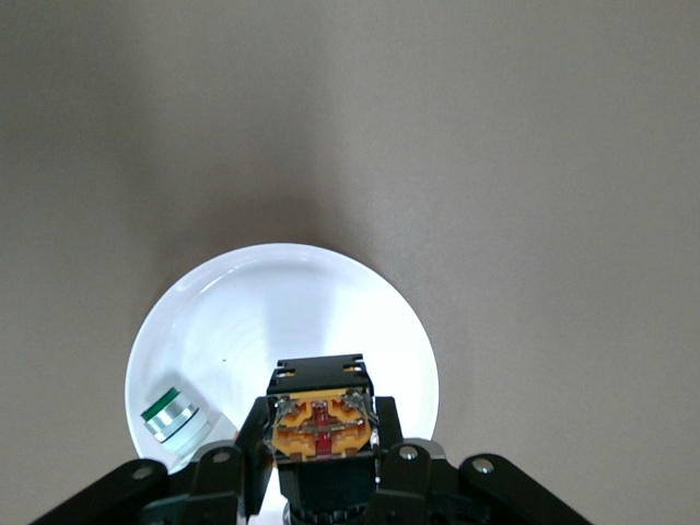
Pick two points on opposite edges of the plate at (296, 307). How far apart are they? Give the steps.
True size: about 17.5 cm
Edges: (126, 370), (424, 331)
Apparent size = sqrt((424 - 126)^2 + (370 - 331)^2) = 301 px
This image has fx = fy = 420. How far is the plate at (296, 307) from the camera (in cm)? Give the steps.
Distance = focal length * true size / apparent size = 420 * 17.5 / 301 = 24.4 cm
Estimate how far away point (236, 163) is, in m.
0.25
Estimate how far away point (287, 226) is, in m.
0.26
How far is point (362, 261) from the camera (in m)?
0.26
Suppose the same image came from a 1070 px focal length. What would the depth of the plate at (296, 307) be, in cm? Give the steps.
Distance = focal length * true size / apparent size = 1070 * 17.5 / 301 = 62.2 cm
